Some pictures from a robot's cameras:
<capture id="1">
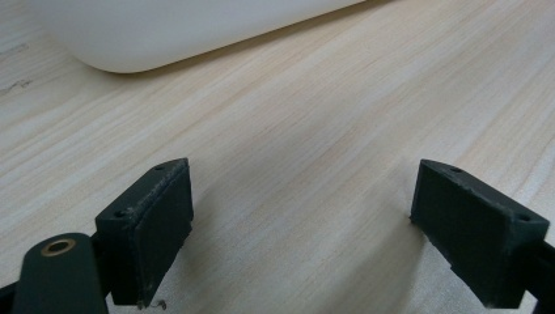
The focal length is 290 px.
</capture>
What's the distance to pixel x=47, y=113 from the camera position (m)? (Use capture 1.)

0.157

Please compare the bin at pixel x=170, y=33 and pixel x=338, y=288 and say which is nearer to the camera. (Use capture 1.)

pixel x=338, y=288

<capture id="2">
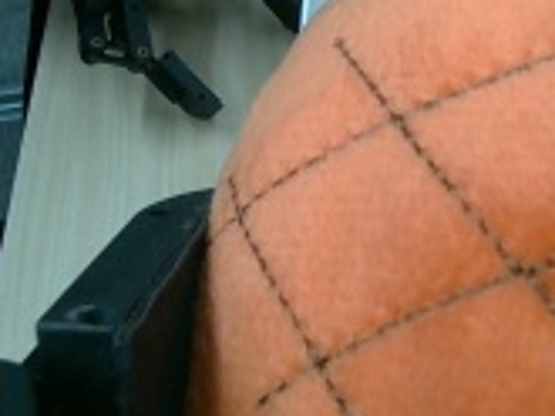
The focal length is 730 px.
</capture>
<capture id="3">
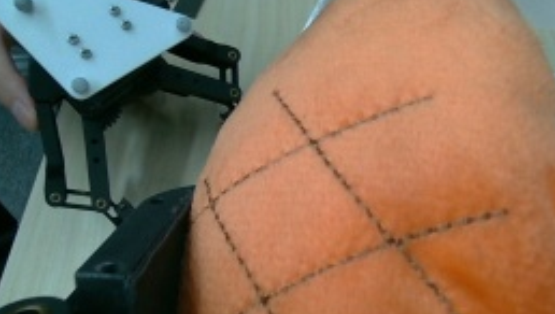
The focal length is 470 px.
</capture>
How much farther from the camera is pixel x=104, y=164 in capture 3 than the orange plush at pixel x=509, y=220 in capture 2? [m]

0.198

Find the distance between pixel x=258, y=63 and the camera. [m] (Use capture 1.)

0.173

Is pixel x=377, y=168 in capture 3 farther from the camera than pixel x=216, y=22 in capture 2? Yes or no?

no

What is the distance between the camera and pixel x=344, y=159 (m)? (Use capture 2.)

0.067

